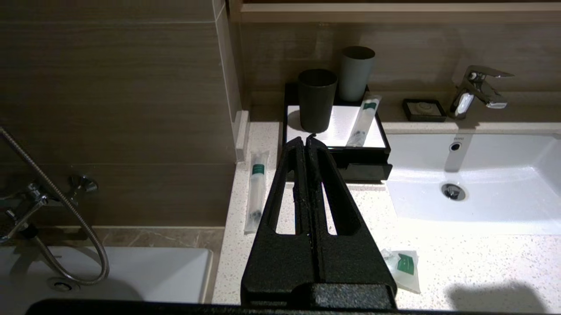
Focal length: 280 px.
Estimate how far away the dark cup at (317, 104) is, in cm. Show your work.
True size: about 12.6 cm
Edge pixels: (317, 68), (317, 132)
Apparent size = 132 - 68 = 64 px
Distance = focal length * true size / apparent size = 280 * 12.6 / 64 = 55.1 cm
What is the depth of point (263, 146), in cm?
66.9
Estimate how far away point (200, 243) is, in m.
0.776
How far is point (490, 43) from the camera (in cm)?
68.6
